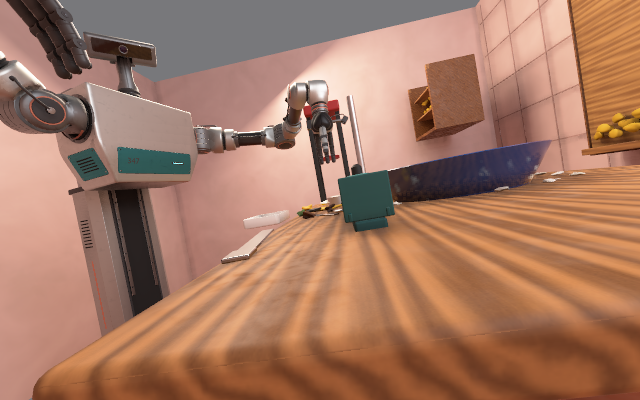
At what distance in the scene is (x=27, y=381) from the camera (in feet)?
4.267

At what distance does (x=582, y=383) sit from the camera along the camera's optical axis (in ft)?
0.412

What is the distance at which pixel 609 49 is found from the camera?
124.0 centimetres

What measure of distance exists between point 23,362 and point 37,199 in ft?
2.850

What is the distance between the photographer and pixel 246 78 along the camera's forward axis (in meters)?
2.602

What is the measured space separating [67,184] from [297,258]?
2105mm

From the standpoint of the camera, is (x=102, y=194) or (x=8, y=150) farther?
(x=8, y=150)

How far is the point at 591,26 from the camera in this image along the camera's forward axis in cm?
130.2

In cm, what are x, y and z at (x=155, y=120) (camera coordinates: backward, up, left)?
(-85.4, 26.9, 55.7)

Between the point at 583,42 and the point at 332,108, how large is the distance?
4.638 feet

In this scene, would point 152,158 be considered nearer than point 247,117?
Yes

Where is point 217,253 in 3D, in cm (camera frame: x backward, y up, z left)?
(-271.3, -57.5, 110.2)

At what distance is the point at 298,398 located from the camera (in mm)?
138

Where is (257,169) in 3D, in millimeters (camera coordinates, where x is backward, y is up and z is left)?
(-2635, 319, 653)

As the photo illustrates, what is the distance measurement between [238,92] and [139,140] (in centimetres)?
206.7

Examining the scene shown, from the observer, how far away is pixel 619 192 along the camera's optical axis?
1.268 ft

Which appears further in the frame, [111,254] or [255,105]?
[255,105]

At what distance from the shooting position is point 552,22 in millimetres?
1648

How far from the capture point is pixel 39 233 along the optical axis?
146.1 cm

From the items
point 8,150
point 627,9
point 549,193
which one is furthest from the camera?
point 8,150

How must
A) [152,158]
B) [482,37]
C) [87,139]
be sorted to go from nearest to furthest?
1. [87,139]
2. [152,158]
3. [482,37]

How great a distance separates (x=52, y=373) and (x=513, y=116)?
281.0cm

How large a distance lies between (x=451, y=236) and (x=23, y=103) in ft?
2.963
